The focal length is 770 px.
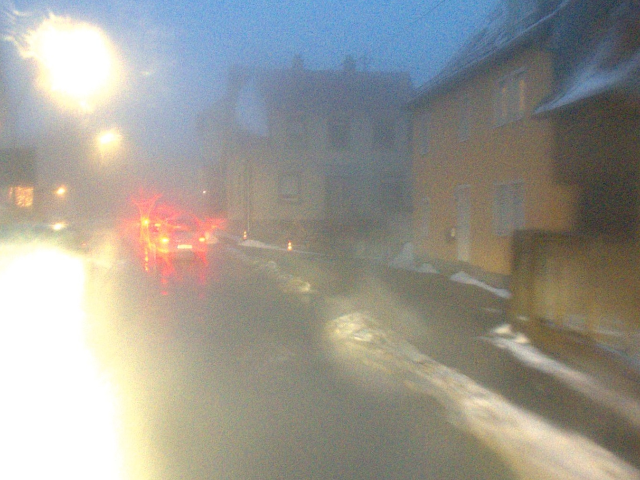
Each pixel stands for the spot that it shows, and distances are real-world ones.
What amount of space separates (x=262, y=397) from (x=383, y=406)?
1106mm

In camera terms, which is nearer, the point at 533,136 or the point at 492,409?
the point at 492,409

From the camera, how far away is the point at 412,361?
904 cm

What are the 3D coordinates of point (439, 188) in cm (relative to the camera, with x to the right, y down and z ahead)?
(413, -170, 2687)

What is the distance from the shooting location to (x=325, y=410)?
6779mm

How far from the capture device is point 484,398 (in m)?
7.10

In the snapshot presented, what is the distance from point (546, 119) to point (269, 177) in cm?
2319

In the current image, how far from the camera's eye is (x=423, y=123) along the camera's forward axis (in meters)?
28.7

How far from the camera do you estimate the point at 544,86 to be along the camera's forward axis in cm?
1808

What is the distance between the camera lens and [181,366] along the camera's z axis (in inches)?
333

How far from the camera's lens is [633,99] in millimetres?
5856

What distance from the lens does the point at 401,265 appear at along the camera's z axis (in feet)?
99.7

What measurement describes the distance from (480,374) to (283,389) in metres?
2.27

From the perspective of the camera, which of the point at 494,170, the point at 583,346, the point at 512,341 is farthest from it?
the point at 494,170

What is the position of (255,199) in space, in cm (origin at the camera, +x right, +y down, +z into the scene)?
(-336, -197, 3938)

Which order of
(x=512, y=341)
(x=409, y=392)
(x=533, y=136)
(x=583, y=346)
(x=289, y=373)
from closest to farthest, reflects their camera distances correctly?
(x=409, y=392), (x=289, y=373), (x=583, y=346), (x=512, y=341), (x=533, y=136)

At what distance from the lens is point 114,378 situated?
7577mm

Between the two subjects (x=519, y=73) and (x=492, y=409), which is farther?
(x=519, y=73)

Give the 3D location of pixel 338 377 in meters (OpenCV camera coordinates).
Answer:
(0.20, 1.36, 8.03)

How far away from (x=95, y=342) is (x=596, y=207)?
10740 millimetres

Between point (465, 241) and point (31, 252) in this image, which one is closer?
point (31, 252)

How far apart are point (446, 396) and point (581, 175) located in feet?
35.2

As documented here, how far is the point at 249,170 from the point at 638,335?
3266 cm
